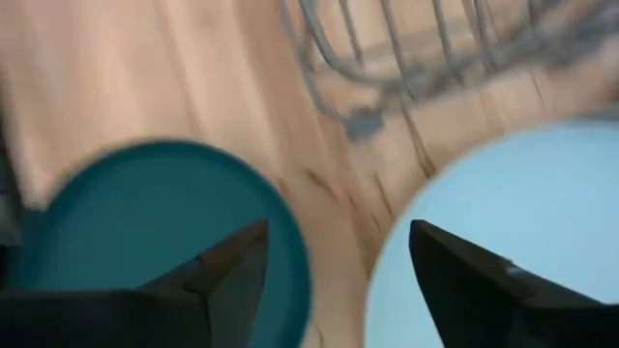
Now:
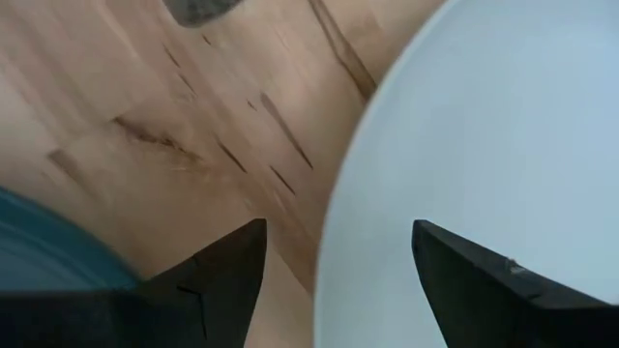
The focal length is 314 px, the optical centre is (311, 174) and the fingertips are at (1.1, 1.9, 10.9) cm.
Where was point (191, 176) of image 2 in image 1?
[331, 206]
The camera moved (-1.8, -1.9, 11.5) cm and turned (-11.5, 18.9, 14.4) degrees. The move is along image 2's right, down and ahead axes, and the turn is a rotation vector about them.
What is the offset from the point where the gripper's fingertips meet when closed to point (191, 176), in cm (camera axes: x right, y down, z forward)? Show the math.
Same point in image 1: (331, 206)
Lens distortion: small
With the camera's turn undone = (331, 206) rotated by (11.5, -18.9, -14.4) degrees = (226, 150)
Parallax in x = 226 - 191 = 35 px
Pixels from centre = 226 - 311 = -85 px
Depth = (focal length · move right - pixels from centre · move ahead) / parallax = (314 · (-1.8) - (-85) · 11.5) / 35 = (-565.2 - (-977.5)) / 35 = 412.3 / 35 = 11.8 cm
Right of the camera = (x - centre x) · depth / focal length = (191 - 311) · 11.8 / 314 = -4.5 cm
Down from the camera = (y - centre y) · depth / focal length = (176 - 174) · 11.8 / 314 = 0.1 cm
Offset = (right, down, depth) - fingertips = (-4.5, 0.1, 11.8) - (1.1, 1.9, 10.9) = (-5.6, -1.8, 0.9) cm
Between the fingers? no
